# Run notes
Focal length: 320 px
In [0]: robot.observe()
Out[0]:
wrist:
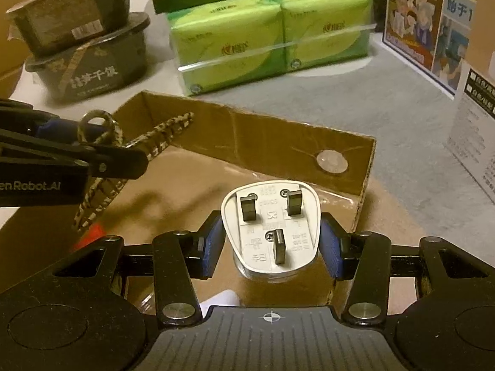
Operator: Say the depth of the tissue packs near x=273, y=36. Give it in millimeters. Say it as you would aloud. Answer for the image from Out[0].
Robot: Three hundred sixty millimetres.
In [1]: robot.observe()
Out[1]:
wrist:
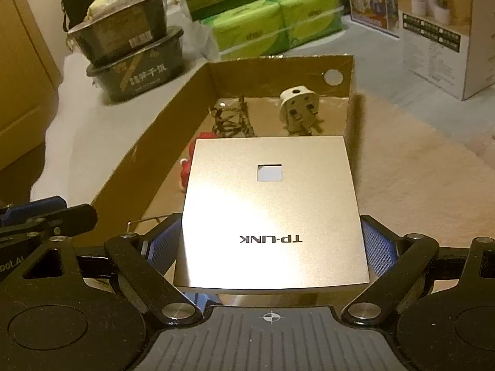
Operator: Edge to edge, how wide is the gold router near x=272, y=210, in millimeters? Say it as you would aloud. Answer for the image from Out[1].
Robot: Seventy-five millimetres.
